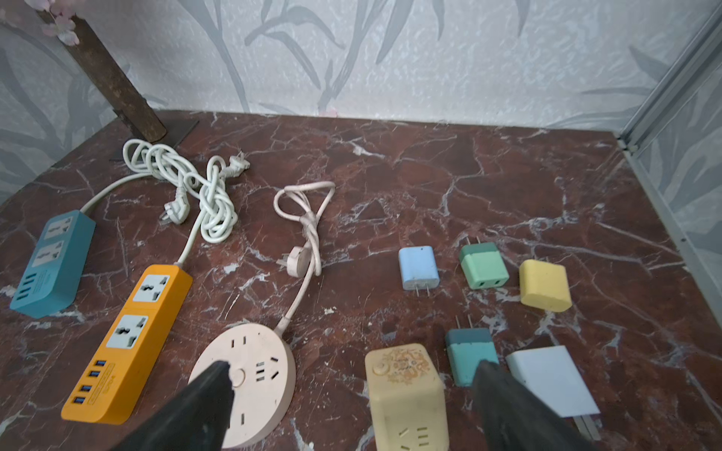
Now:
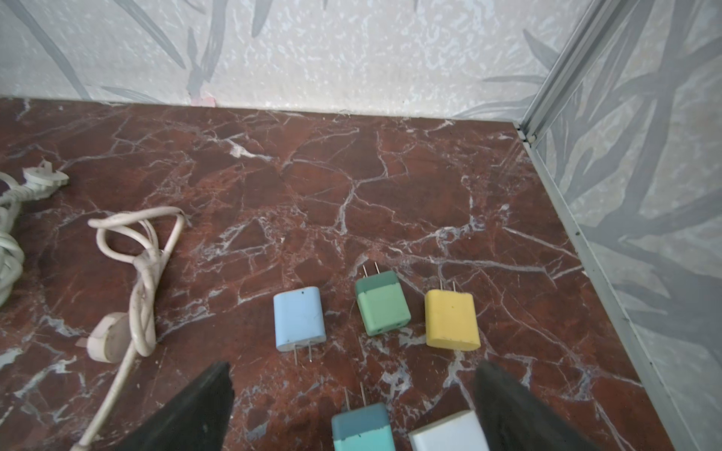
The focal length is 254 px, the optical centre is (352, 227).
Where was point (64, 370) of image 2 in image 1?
[264, 279]
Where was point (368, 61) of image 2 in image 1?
[469, 79]
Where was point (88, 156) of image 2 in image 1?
[257, 150]
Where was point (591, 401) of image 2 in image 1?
[683, 369]
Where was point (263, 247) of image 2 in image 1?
[384, 219]
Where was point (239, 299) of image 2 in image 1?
[369, 252]
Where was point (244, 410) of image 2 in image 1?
[379, 322]
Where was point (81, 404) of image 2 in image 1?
[276, 300]
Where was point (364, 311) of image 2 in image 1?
[469, 267]
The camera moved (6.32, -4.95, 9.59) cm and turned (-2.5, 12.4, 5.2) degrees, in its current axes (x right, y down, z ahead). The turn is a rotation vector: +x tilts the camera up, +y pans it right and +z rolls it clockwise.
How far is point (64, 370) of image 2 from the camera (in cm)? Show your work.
Match in image 1: (264, 279)
Lens distortion: small, but non-square pixels can throw off triangulation
Depth by eye ≈ 21.9 cm
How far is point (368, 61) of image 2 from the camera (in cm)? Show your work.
Match in image 1: (469, 79)
Lens distortion: small, but non-square pixels can throw off triangulation
Depth by eye ≈ 40.3 cm
